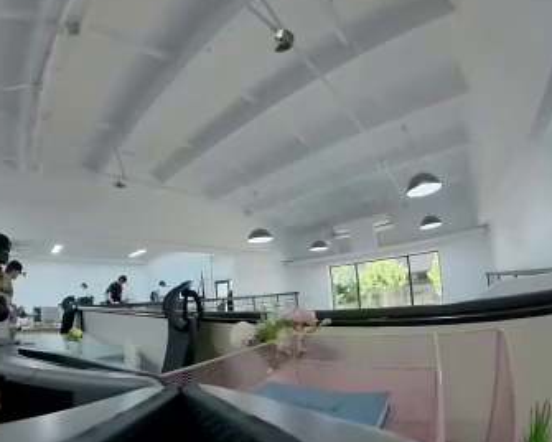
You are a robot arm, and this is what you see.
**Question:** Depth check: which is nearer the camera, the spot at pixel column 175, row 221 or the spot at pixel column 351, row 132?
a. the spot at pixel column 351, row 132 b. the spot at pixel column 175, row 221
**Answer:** a

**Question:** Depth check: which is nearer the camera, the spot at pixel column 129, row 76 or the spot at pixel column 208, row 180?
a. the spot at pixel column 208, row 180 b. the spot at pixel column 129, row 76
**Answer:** b

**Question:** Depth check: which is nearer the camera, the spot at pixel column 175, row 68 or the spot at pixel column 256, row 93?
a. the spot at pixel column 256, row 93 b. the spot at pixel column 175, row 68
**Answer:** b

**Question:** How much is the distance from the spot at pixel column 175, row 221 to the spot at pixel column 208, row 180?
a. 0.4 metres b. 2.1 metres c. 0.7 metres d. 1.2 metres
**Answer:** d

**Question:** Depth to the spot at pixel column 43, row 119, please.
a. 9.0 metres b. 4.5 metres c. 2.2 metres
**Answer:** c

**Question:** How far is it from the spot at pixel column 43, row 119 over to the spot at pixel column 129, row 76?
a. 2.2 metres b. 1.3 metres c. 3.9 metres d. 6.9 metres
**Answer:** b

